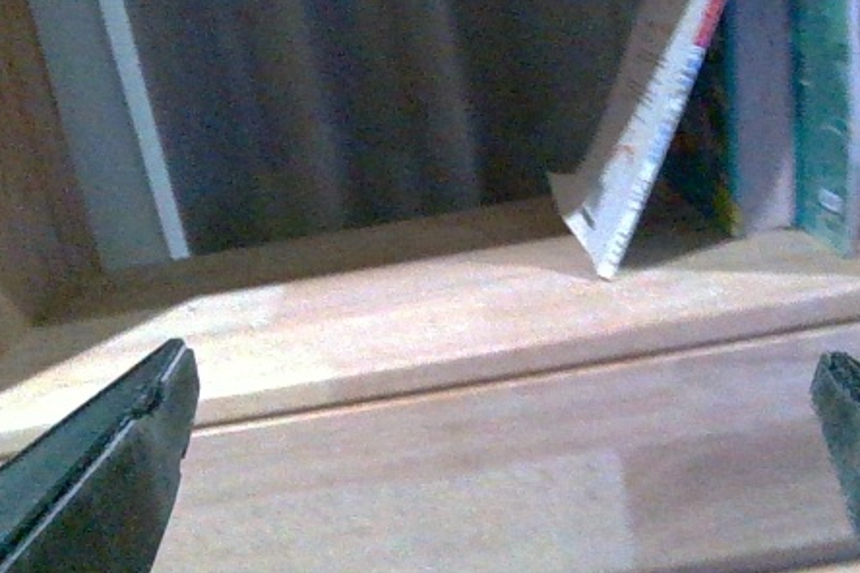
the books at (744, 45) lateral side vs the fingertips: Right.
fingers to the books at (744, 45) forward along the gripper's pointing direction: 373 mm.
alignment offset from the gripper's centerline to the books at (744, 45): Right by 179 mm; down by 75 mm.
